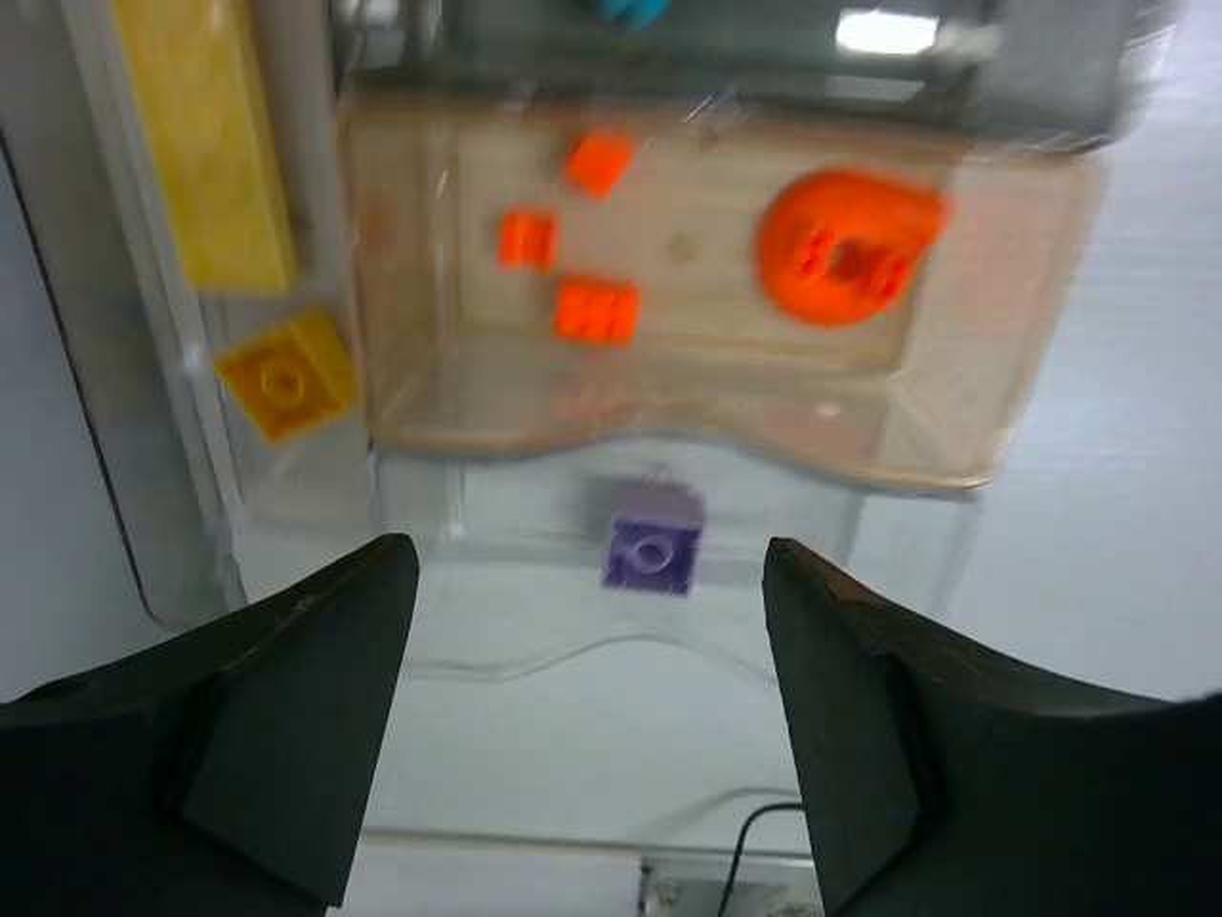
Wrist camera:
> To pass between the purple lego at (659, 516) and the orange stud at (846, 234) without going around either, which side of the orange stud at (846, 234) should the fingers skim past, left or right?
left
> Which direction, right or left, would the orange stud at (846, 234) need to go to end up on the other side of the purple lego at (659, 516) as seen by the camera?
left
